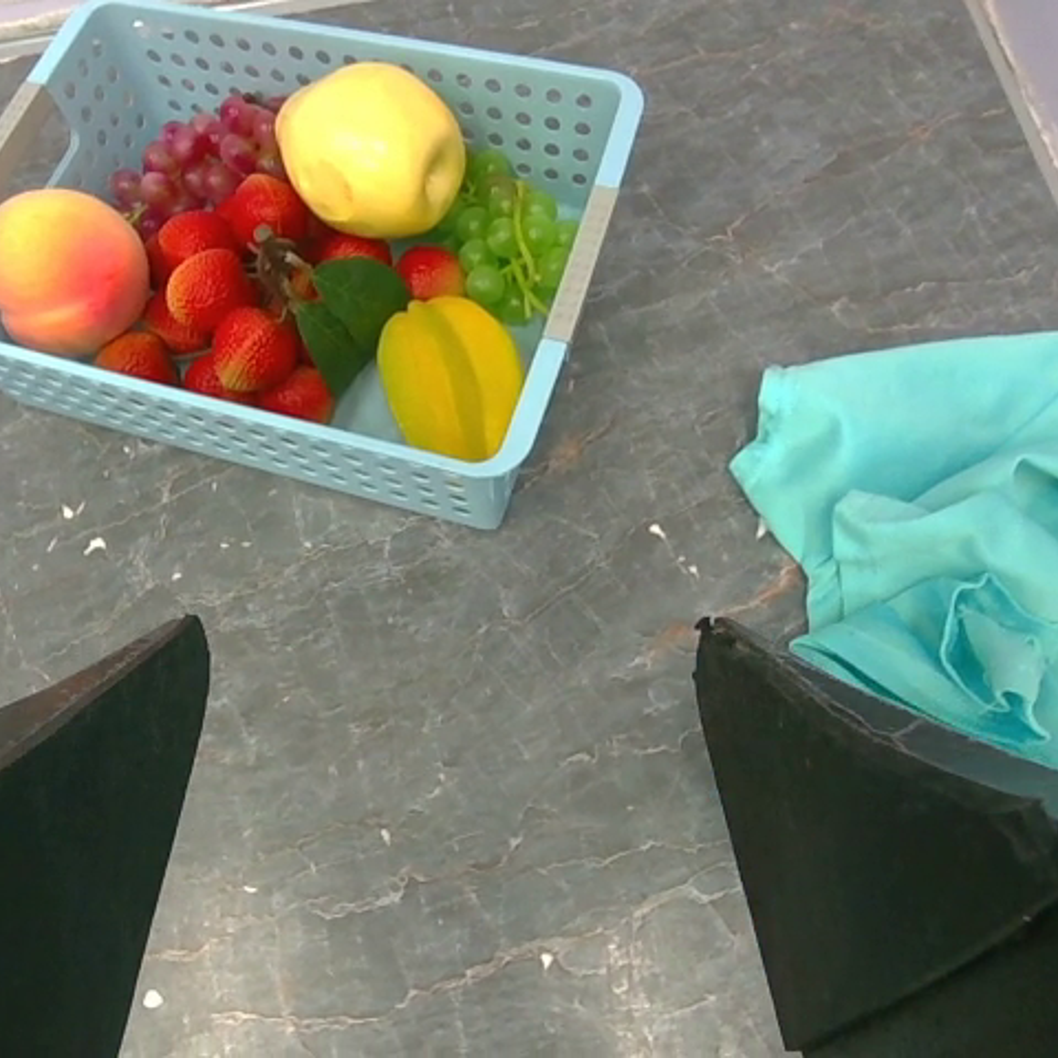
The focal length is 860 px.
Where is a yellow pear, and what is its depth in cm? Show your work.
Location: (366, 137)
Endpoints: (332, 74), (418, 233)
Span in pixels = √((418 − 332)² + (233 − 74)²) = 181 px
Actual span ≈ 7.7 cm
Depth = focal length × actual span / span in pixels = 860 × 7.7 / 181 = 36.6 cm
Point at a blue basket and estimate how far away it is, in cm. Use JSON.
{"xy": [128, 67], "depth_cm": 46.4}
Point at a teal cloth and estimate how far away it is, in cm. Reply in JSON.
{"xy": [959, 494], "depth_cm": 34.8}
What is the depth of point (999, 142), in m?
0.455
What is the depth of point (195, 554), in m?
0.411
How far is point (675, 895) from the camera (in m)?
0.338
